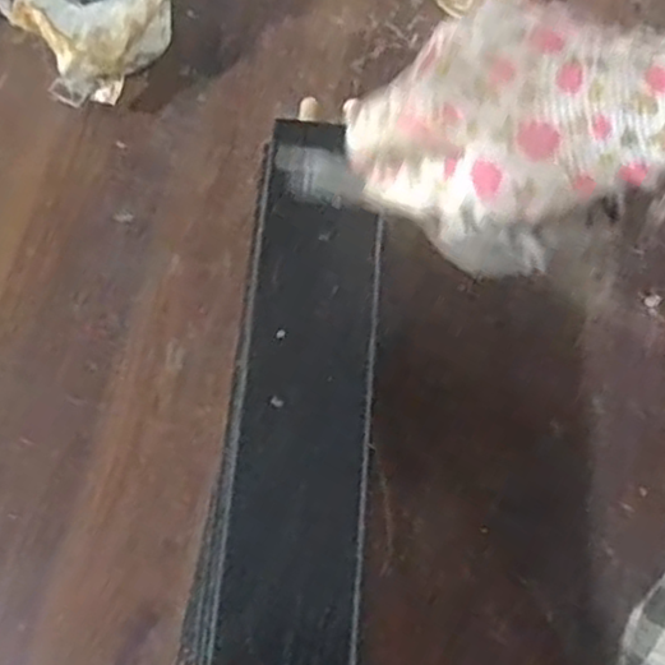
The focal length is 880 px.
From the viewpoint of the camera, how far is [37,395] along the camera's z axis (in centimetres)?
47.7

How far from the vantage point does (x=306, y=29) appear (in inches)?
23.47

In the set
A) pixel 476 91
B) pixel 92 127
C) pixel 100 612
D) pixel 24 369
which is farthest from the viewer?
pixel 92 127

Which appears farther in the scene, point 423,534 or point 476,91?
point 423,534

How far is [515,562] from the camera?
1.503 feet

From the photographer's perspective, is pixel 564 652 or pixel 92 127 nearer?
pixel 564 652

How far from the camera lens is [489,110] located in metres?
0.313

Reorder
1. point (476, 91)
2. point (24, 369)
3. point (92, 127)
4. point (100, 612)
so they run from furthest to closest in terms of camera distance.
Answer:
point (92, 127) → point (24, 369) → point (100, 612) → point (476, 91)

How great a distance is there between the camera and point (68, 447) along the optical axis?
46.5cm

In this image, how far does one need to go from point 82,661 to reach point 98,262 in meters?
0.225

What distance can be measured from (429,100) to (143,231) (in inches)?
9.93

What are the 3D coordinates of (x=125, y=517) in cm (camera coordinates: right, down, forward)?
(-10.7, 9.6, 44.8)

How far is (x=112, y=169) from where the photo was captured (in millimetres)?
543

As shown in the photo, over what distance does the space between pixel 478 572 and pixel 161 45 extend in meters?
0.373

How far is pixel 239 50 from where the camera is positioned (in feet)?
1.918

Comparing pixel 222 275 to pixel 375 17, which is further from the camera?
pixel 375 17

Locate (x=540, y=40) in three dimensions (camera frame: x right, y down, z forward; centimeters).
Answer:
(7.2, -10.2, 32.2)

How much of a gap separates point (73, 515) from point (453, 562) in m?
0.198

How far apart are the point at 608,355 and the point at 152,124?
0.308m

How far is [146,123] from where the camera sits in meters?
0.559

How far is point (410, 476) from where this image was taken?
0.466m

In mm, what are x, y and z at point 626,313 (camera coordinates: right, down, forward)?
(165, -10, 517)

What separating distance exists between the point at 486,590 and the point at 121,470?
198mm
